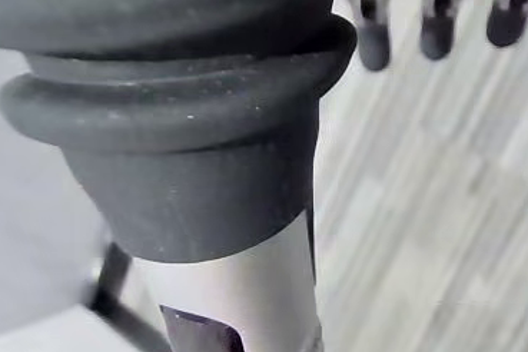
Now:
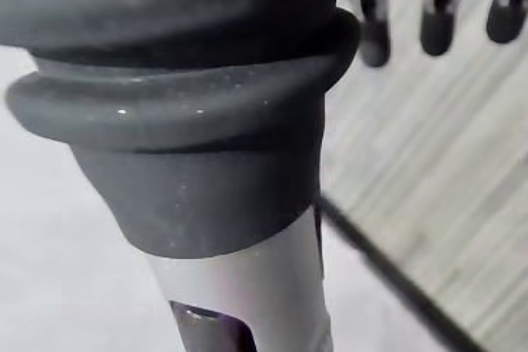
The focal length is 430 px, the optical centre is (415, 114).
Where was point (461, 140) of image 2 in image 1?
[360, 337]
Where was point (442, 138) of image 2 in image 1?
[343, 336]
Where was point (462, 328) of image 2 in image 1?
out of view
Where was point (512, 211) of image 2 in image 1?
out of view
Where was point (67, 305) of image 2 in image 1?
out of view
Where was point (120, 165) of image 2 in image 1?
on the gripper
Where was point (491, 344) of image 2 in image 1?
out of view
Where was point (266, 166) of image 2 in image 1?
on the gripper
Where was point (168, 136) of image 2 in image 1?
on the gripper
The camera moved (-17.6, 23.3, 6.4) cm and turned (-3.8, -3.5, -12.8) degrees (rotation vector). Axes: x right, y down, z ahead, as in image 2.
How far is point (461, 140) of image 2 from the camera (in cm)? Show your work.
Same point in image 1: (360, 337)
Lens distortion: small
Corrected for the turn = (360, 337) rotated by (3.8, 3.5, 12.8) degrees = (345, 286)
Parallax in y = 286 - 140 = 146 px
Pixels from centre = 286 - 114 = 172 px
Depth = (focal length * move down - pixels from centre * move ahead) / parallax = (430 * 23.3 - 172 * 6.4) / 146 = (10019 - 1100.8) / 146 = 8918.2 / 146 = 61.1 cm
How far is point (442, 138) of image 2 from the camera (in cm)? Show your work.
Same point in image 1: (343, 336)
Lens distortion: small
Corrected for the turn = (343, 336) rotated by (3.8, 3.5, 12.8) degrees = (329, 282)
Parallax in y = 282 - 138 = 144 px
Pixels from centre = 282 - 114 = 168 px
Depth = (focal length * move down - pixels from centre * move ahead) / parallax = (430 * 23.3 - 168 * 6.4) / 144 = (10019 - 1075.2) / 144 = 8943.8 / 144 = 62.1 cm
